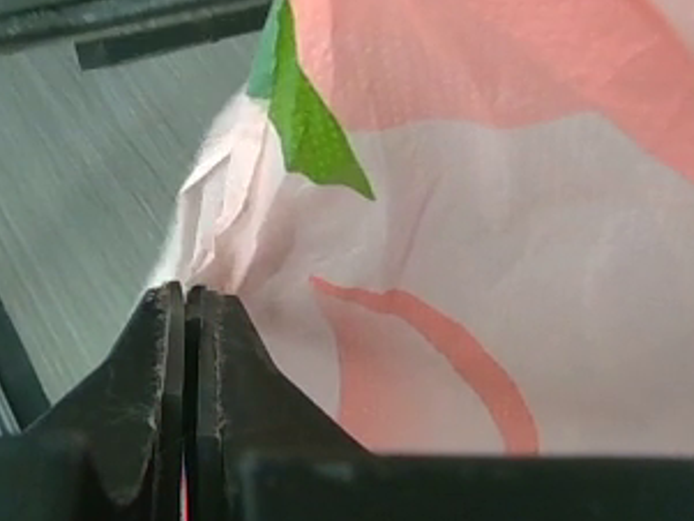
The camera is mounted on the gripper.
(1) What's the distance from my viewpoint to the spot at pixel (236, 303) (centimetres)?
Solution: ~13.5 cm.
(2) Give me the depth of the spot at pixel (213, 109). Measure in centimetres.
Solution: ~53.0 cm.
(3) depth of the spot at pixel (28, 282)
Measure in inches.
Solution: ~21.8 in.
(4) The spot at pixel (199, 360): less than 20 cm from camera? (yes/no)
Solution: Yes.
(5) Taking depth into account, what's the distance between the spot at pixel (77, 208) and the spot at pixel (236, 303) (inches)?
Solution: ~17.6 in.
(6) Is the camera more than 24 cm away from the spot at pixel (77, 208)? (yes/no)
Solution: Yes.
